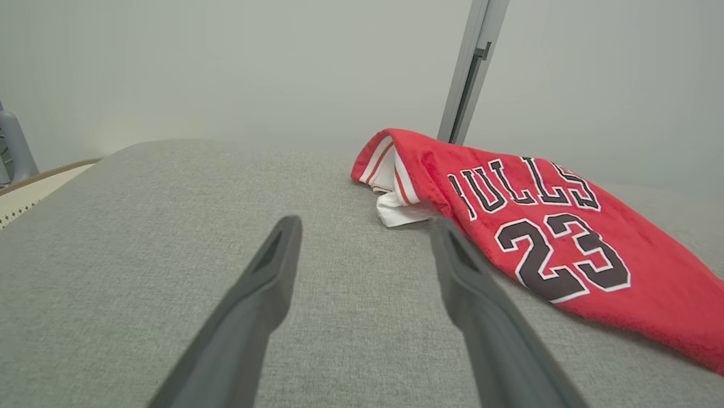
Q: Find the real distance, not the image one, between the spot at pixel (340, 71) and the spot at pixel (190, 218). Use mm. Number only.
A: 485
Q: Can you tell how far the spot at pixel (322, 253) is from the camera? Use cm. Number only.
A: 27.5
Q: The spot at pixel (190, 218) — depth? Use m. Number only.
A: 0.302
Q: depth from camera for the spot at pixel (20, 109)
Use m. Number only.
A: 0.742
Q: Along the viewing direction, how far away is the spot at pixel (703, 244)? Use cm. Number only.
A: 35.2
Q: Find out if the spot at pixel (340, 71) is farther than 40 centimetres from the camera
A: Yep
